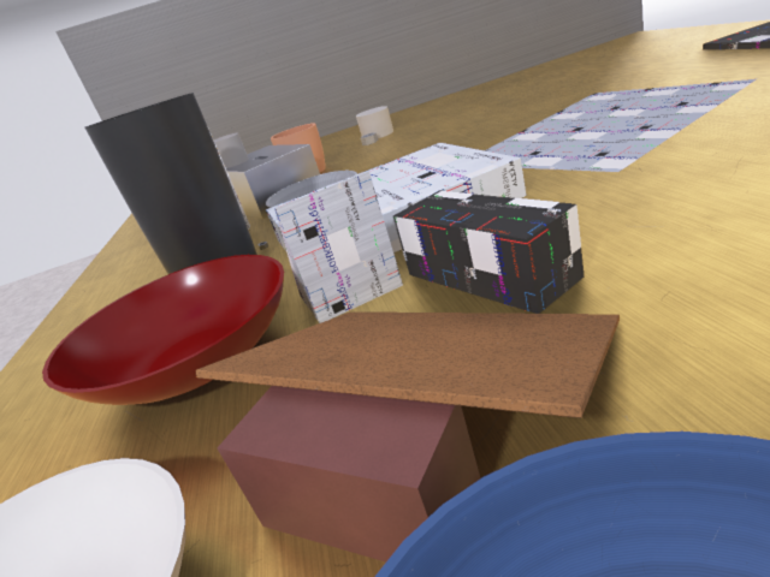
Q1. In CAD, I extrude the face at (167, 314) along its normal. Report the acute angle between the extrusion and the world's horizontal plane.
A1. approximately 47°

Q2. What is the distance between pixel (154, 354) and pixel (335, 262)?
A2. approximately 16.1 centimeters

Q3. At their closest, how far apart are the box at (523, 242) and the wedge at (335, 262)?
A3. approximately 1.1 centimeters

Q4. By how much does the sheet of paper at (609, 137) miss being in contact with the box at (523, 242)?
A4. approximately 17.5 centimeters

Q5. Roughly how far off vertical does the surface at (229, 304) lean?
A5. approximately 54°

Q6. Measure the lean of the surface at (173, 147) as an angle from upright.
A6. approximately 1°

